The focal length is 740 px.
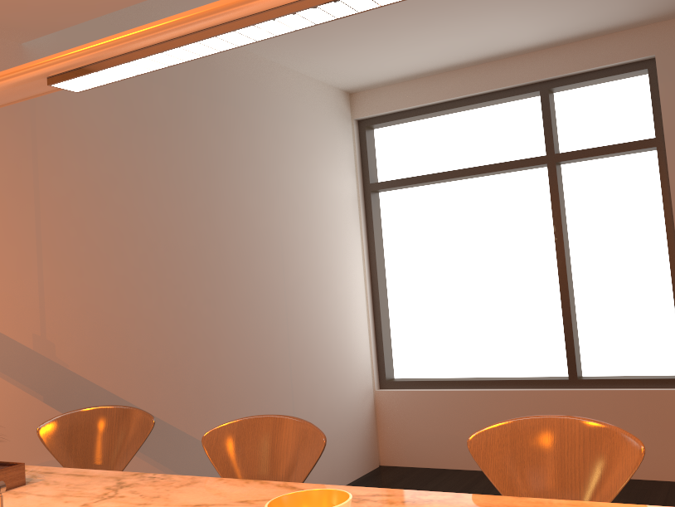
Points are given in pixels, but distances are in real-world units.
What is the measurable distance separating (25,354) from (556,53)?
13.0 ft

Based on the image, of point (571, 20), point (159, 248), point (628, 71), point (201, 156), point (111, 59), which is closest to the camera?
point (111, 59)

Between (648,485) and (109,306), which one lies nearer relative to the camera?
(109,306)

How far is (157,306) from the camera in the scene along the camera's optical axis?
151 inches

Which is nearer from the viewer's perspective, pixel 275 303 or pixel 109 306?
pixel 109 306

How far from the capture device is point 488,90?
542 cm

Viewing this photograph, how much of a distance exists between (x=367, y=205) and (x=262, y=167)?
1429 mm

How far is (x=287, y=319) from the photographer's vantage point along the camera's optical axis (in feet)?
16.0

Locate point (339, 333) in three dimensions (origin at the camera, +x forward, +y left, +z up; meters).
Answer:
(5.47, -0.02, -0.60)

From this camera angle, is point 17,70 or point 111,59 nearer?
point 111,59

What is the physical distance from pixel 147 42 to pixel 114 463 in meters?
1.79

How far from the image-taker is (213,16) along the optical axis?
1194 millimetres

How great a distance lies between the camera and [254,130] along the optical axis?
4.75 metres

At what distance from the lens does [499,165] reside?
17.9 ft

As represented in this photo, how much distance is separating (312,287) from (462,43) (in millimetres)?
1969

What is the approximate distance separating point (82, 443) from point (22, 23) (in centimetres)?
171

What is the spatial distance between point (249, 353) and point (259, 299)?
355 mm

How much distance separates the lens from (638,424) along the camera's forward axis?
16.0 feet

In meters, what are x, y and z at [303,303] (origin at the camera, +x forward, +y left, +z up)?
(5.07, 0.24, -0.34)

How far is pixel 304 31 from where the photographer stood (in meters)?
4.50

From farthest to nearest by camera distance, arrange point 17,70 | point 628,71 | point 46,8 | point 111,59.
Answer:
1. point 628,71
2. point 46,8
3. point 17,70
4. point 111,59

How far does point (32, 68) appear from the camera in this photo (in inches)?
55.2

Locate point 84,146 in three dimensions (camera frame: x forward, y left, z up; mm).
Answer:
(3513, 1208, 511)
